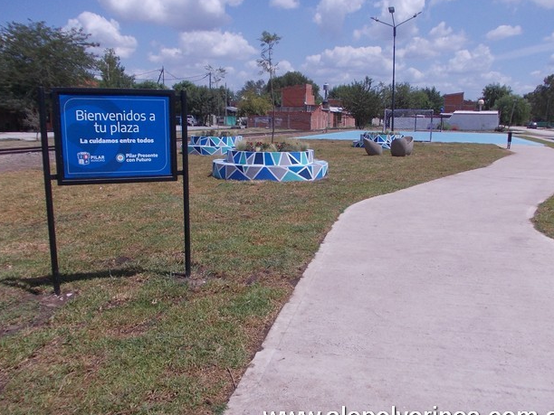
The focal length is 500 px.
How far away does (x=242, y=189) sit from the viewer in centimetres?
1136

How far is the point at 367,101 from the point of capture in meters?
56.3

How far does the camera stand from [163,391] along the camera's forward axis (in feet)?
9.67

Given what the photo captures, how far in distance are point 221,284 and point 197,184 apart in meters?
7.87

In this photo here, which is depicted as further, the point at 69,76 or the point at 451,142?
the point at 69,76

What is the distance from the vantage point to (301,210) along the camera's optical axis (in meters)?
8.66

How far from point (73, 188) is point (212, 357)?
9.63 m

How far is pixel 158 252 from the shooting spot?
5.96 m

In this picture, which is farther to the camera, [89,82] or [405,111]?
[405,111]

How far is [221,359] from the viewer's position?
334 cm

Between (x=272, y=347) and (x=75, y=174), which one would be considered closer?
(x=272, y=347)

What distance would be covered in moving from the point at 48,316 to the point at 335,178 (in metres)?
10.1

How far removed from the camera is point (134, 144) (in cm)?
476

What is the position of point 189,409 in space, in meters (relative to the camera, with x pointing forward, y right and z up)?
(2.80, -0.49, -1.14)

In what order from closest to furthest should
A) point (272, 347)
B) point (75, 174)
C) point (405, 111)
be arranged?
point (272, 347)
point (75, 174)
point (405, 111)

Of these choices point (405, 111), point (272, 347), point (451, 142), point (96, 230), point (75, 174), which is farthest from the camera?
point (405, 111)

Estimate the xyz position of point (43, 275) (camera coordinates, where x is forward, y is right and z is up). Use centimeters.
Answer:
(521, -241, -70)

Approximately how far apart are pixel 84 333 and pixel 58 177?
59.3 inches

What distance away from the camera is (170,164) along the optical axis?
4.90 meters

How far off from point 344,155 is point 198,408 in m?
19.3

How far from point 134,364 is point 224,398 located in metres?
0.72

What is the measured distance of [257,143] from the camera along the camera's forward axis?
14.5 meters

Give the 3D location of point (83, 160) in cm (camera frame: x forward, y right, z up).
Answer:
(455, -174, 42)
